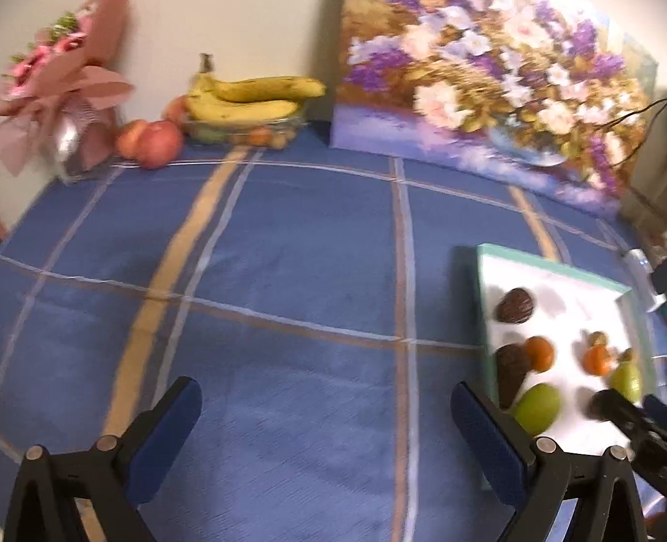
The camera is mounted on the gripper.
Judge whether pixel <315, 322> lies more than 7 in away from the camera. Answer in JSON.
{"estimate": true}
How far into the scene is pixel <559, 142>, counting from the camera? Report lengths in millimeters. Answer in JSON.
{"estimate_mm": 358}
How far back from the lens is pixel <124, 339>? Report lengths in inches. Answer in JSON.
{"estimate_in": 8.6}
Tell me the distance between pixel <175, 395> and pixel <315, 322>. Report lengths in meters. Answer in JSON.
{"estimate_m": 0.170}
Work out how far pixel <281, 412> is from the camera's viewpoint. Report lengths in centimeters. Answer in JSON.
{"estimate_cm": 19.9}
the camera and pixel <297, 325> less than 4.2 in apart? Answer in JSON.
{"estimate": false}
